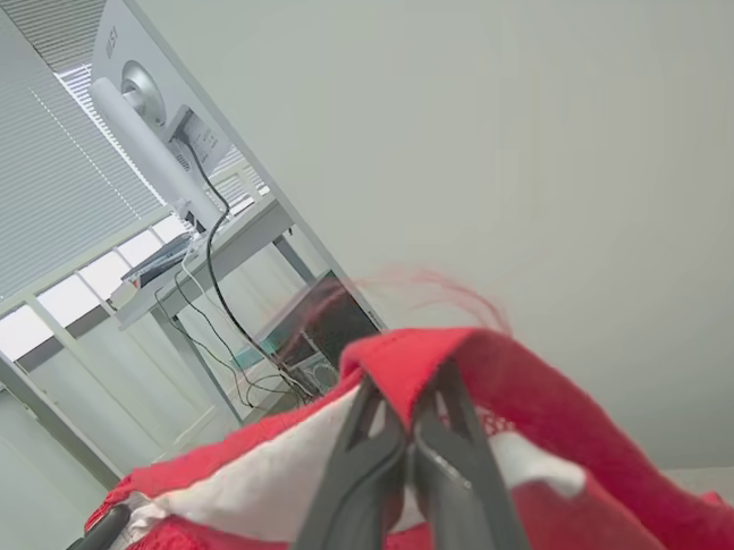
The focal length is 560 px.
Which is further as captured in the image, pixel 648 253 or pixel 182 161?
pixel 182 161

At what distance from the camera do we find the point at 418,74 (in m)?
0.60

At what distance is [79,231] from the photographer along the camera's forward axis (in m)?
1.95

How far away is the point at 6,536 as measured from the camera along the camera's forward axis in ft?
5.32

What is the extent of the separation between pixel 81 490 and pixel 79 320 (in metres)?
0.53

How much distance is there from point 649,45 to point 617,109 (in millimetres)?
62

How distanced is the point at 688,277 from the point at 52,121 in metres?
2.07

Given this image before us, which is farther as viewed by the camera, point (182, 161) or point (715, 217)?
point (182, 161)

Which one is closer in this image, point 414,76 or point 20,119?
point 414,76

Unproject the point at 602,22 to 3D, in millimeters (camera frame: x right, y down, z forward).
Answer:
(205, -219, 464)

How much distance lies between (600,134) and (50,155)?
195.8cm

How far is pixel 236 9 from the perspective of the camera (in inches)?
27.59

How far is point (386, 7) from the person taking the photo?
574 mm

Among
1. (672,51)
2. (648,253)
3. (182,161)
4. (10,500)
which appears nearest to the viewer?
(672,51)

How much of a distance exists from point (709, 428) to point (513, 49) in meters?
0.49

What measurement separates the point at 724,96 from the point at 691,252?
0.16 m

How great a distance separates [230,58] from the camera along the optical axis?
2.474 ft

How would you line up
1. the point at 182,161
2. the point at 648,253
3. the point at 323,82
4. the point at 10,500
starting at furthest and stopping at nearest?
1. the point at 10,500
2. the point at 182,161
3. the point at 323,82
4. the point at 648,253

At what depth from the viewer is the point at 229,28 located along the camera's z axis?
72.3 cm

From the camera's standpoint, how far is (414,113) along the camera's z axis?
631 millimetres

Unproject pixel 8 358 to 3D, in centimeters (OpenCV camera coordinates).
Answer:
(-107.1, 25.1, 172.7)

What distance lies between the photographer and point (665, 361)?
2.038ft

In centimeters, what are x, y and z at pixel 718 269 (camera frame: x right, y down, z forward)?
(34.8, -0.5, 52.6)
